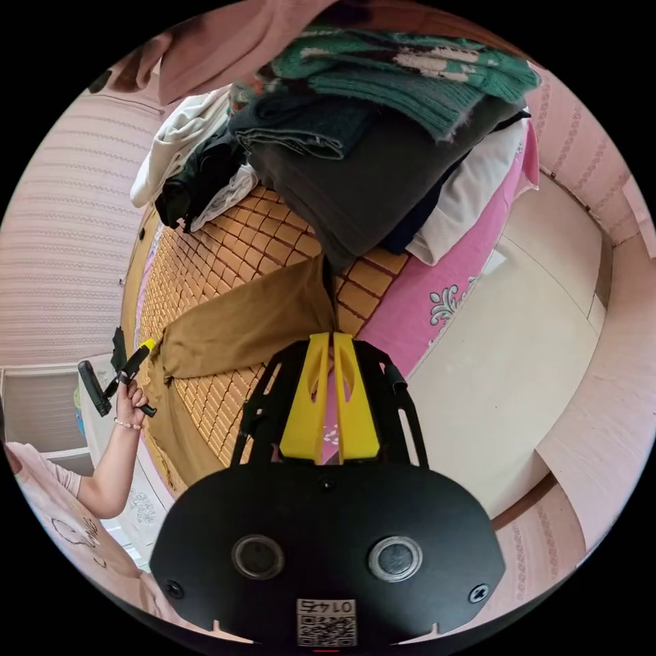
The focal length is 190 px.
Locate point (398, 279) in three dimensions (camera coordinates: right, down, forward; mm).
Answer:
(62, -51, 161)

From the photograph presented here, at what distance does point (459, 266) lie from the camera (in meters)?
0.152

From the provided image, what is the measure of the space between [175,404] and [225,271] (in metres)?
0.400

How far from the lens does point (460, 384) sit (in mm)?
583

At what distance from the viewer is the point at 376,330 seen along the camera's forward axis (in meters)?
0.175

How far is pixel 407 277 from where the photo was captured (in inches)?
6.22

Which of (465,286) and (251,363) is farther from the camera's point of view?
(251,363)

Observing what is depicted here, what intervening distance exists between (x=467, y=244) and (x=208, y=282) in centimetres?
39.2

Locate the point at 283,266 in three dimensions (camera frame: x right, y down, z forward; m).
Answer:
(-0.055, -0.084, 0.219)

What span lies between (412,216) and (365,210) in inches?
1.42

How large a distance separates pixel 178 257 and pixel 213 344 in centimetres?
32.1

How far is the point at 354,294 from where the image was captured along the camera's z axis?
0.178 metres

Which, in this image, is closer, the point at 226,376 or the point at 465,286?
the point at 465,286

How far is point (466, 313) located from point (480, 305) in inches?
2.39

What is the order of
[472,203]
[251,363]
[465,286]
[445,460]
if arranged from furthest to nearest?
1. [445,460]
2. [251,363]
3. [465,286]
4. [472,203]

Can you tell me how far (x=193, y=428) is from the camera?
360 millimetres

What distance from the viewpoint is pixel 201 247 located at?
0.325 meters

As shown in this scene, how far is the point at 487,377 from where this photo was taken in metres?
0.533

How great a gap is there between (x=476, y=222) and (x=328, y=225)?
146 millimetres

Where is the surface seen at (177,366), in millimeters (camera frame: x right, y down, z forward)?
(-351, 71, 359)

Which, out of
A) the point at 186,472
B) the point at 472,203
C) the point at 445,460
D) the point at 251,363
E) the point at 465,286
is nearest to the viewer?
the point at 472,203

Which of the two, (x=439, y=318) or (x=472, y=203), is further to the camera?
(x=439, y=318)

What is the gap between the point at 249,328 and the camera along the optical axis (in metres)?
0.245
